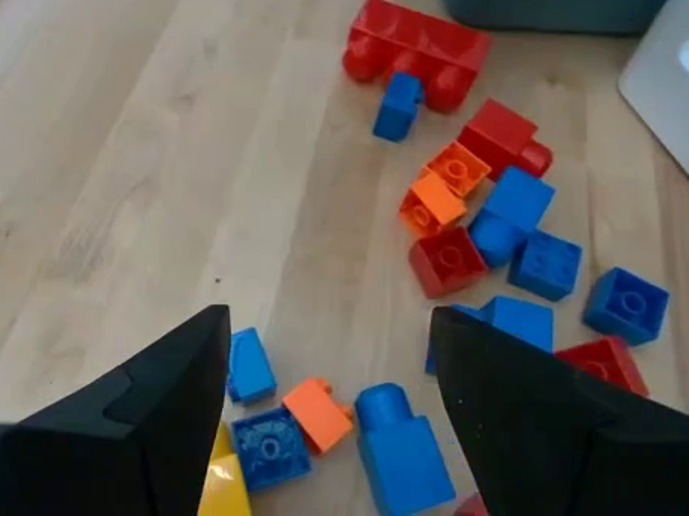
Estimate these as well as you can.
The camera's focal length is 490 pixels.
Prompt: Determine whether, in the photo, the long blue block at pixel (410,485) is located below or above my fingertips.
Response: below

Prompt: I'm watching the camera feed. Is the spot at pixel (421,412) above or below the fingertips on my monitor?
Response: below

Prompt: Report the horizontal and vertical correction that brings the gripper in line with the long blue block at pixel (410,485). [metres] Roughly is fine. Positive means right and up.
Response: (0.04, -0.11)

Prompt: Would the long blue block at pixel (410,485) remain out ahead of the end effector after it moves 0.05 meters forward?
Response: yes

